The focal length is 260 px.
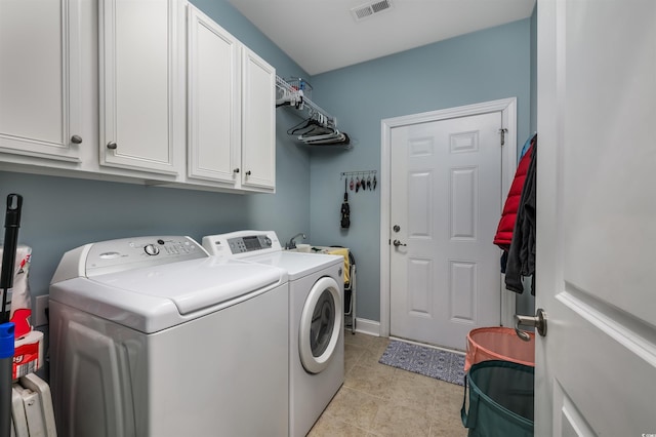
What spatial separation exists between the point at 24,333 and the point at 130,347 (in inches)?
19.8

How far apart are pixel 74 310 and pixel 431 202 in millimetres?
2479

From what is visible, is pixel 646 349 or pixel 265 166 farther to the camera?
pixel 265 166

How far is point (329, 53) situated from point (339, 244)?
1.95 metres

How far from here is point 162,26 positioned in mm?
1218

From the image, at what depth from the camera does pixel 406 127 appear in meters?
2.59

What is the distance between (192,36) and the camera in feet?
4.42

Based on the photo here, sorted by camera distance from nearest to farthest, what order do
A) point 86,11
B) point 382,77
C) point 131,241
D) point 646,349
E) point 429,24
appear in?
point 646,349, point 86,11, point 131,241, point 429,24, point 382,77

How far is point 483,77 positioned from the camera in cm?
229

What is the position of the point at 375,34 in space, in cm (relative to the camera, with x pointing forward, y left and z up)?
(234, -42, 163)

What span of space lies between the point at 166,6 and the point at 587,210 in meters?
1.74

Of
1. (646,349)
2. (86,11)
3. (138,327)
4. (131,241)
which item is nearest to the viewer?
(646,349)

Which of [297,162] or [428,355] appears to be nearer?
[428,355]

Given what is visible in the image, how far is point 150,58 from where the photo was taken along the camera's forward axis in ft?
3.84

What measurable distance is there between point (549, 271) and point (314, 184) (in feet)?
8.26

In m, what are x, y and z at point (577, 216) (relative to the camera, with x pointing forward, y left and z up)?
(0.54, -0.51, 0.00)

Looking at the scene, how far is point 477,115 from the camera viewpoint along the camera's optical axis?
232 cm

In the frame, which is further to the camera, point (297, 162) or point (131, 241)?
point (297, 162)

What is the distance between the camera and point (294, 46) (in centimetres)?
251

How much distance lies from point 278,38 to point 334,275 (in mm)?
2185

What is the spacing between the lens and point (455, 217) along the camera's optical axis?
2395 mm

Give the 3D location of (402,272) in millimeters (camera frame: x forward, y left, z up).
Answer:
(2623, -739, -535)

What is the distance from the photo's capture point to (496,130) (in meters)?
2.25
